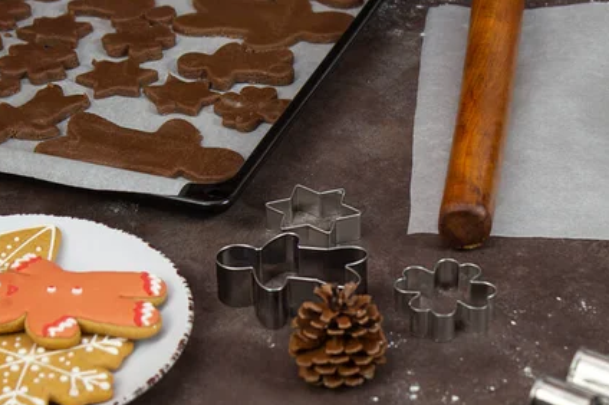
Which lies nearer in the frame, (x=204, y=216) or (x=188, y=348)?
(x=188, y=348)

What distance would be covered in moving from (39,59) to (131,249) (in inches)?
19.5

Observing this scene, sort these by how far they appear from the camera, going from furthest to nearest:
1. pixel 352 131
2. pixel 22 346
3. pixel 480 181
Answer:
1. pixel 352 131
2. pixel 480 181
3. pixel 22 346

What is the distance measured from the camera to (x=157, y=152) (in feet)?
4.12

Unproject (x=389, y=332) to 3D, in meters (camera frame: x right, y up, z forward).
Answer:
(0.08, -0.12, 1.00)

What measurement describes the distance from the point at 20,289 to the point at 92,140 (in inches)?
14.2

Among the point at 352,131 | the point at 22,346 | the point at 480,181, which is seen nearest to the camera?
the point at 22,346

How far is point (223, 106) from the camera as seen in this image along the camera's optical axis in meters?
1.35

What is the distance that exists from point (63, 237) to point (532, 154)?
0.54 m

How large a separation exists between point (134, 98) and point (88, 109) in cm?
6

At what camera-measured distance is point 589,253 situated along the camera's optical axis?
3.61 feet

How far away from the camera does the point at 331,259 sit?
1062mm

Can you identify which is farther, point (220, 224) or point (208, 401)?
point (220, 224)

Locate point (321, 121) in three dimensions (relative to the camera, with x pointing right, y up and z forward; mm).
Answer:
(21, 101, 1354)

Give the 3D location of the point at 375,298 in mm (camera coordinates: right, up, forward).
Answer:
(69, -92, 1051)

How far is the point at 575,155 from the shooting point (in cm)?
126

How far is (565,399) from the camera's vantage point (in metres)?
0.80

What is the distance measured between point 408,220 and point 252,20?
51 centimetres

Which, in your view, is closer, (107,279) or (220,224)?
(107,279)

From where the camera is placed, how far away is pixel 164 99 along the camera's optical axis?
1363mm

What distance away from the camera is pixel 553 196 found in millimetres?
1190

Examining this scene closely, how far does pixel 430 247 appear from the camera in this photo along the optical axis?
44.1 inches

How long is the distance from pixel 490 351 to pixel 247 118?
48 cm
